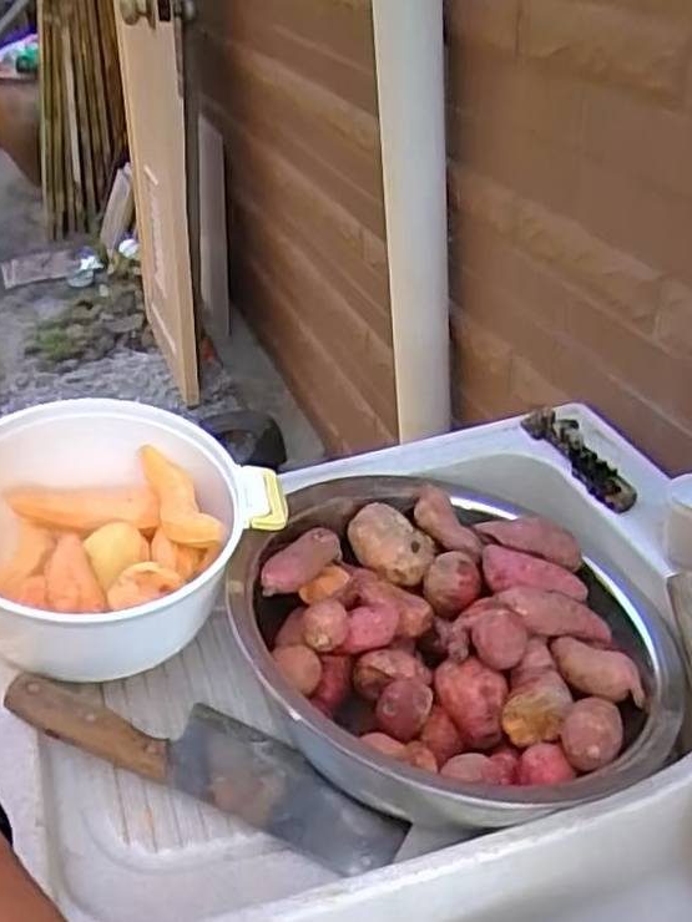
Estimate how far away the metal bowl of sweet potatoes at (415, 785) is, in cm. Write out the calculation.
Edges: (240, 645), (678, 648)
Actual size ~ 34.0 cm
Size in the image = sqrt((678 - 240)**2 + (648 - 645)**2) = 438 px
Focal length ~ 840 px
Depth = focal length * actual size / size in the image = 840 * 34.0 / 438 = 65.2 cm
